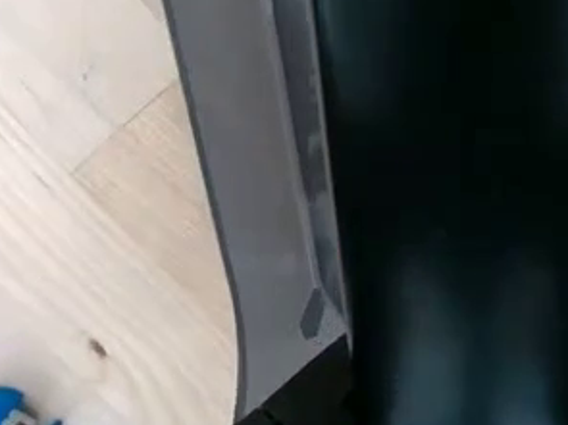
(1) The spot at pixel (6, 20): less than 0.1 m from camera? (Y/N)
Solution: N
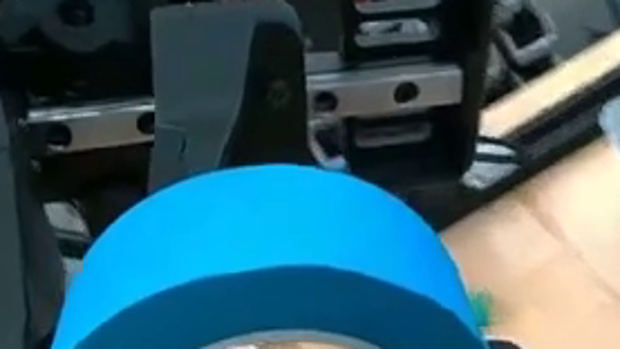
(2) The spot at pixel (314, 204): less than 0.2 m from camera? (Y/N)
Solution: Y
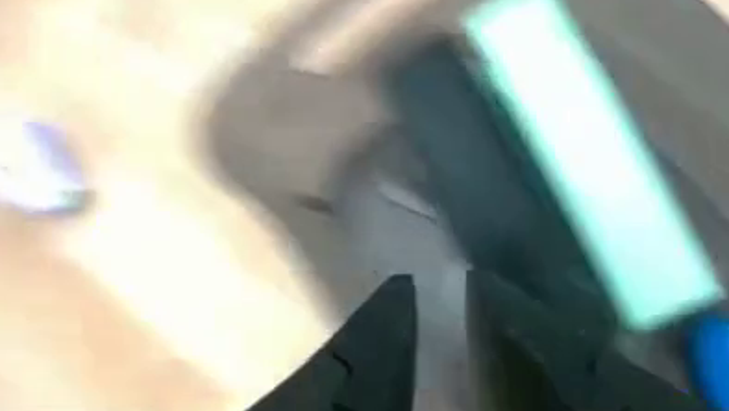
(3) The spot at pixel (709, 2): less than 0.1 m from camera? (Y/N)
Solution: N
